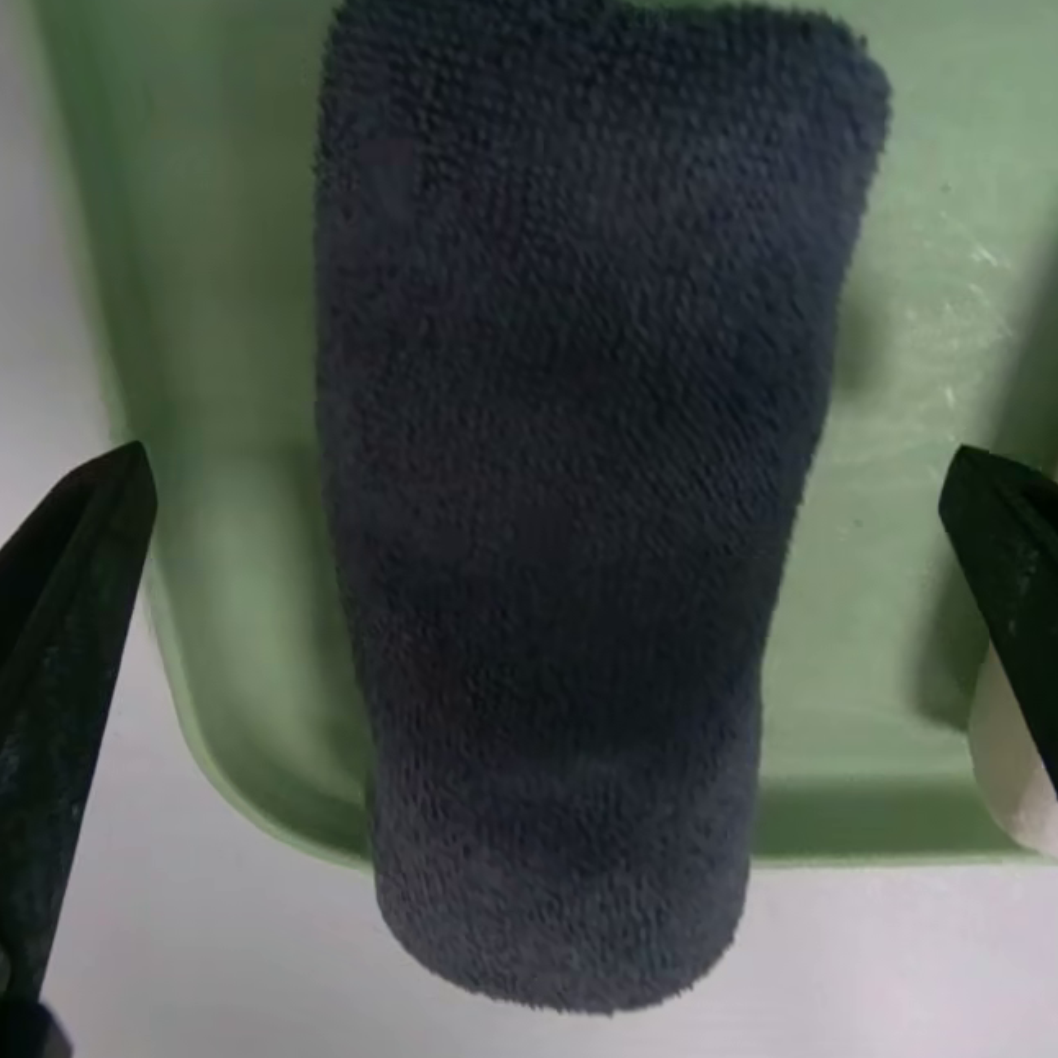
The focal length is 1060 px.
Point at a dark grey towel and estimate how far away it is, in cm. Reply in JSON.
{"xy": [600, 156], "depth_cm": 8.5}
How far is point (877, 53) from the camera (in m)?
0.12
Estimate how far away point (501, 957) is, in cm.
13.5
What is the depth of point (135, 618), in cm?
16.3
